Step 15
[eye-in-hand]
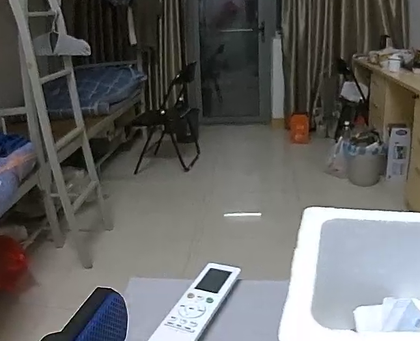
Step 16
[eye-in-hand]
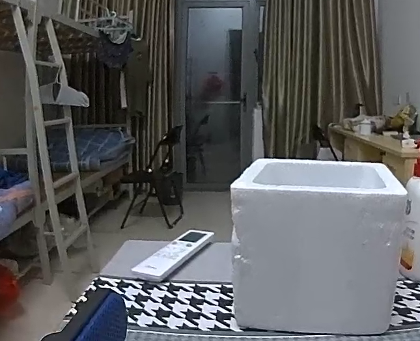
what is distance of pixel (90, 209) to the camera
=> 3.21 metres
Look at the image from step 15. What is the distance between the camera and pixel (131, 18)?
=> 3.18 metres
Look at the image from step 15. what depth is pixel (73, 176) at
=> 2.32 metres
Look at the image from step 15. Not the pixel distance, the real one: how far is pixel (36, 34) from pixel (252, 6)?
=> 2.42 metres
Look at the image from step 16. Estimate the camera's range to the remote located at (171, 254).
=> 0.59 metres
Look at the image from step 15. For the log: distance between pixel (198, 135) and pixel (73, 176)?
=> 1.67 metres
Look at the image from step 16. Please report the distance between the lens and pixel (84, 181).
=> 2.79 metres
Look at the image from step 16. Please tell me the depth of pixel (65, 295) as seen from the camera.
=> 2.01 metres
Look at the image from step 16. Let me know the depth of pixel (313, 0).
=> 3.72 metres
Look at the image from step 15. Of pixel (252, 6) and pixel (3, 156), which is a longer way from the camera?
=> pixel (252, 6)
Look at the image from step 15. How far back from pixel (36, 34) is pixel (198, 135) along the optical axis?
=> 1.97 metres
